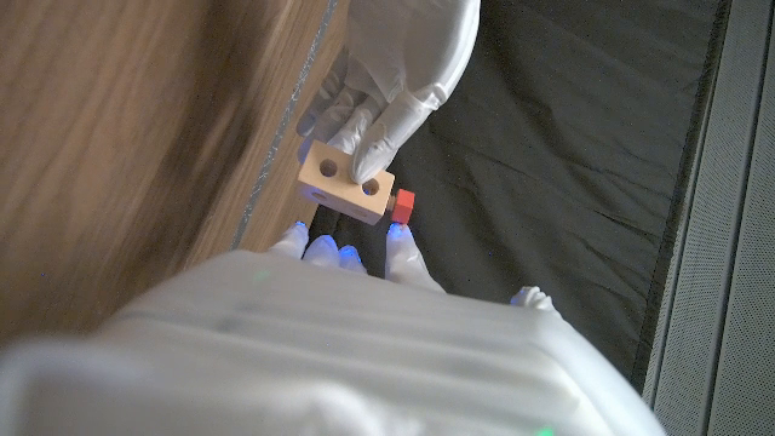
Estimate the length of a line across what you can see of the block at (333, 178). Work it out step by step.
Actual span ≈ 5.5 cm
Edges: (302, 165), (388, 203)
Apparent span = sqrt((388 - 302)^2 + (203 - 165)^2) = 94 px
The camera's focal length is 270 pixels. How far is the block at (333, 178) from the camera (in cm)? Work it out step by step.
Distance = focal length * actual span / apparent span = 270 * 5.5 / 94 = 15.8 cm
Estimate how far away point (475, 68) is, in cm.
67.8
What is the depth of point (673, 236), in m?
0.645
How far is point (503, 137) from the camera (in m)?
0.658
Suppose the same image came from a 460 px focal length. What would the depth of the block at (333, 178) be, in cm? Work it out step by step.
Distance = focal length * actual span / apparent span = 460 * 5.5 / 94 = 26.9 cm
